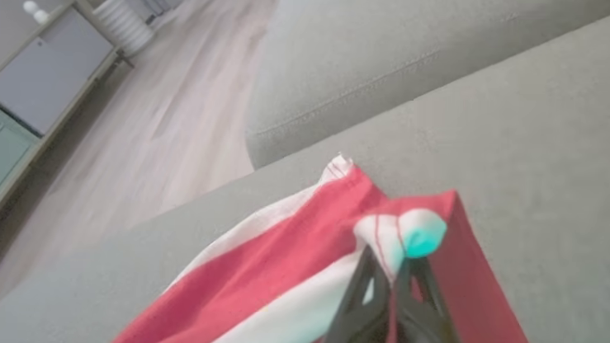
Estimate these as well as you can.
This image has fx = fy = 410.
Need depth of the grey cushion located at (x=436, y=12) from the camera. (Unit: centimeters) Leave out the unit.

49.1

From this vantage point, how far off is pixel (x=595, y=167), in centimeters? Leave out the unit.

20.6

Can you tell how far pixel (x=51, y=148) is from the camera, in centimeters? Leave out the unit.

280.0

